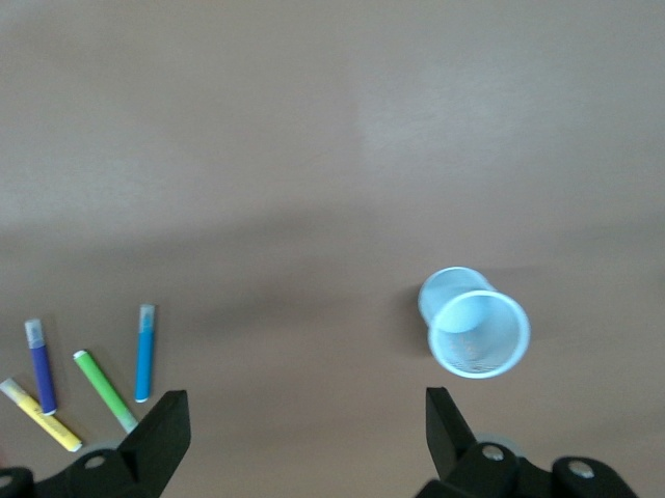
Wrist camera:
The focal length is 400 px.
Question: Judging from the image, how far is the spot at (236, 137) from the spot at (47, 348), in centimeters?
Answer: About 37.5 centimeters.

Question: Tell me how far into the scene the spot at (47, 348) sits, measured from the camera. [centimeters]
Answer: 52.1 centimeters from the camera.

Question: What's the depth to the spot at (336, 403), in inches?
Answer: 20.0 inches from the camera.

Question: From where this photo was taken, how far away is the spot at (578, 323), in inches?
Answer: Roughly 18.4 inches from the viewpoint.

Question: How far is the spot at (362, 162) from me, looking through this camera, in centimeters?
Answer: I'd estimate 44.6 centimeters.

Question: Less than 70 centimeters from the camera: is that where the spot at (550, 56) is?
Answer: Yes

